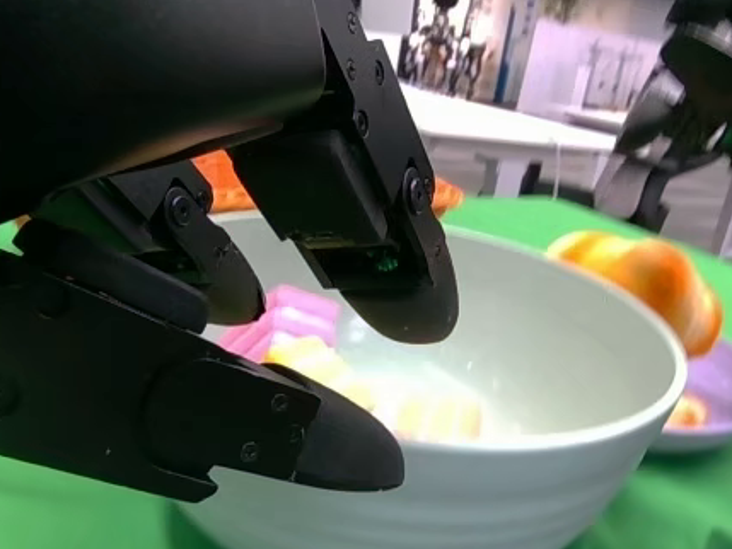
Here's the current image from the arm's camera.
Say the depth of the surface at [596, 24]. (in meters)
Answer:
5.854 meters
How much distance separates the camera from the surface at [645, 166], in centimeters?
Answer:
184.2 centimeters
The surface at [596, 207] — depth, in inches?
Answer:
77.3 inches
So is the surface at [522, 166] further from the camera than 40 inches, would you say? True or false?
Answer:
True
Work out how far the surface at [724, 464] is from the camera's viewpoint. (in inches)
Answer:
13.4 inches
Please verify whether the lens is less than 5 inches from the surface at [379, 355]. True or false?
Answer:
False
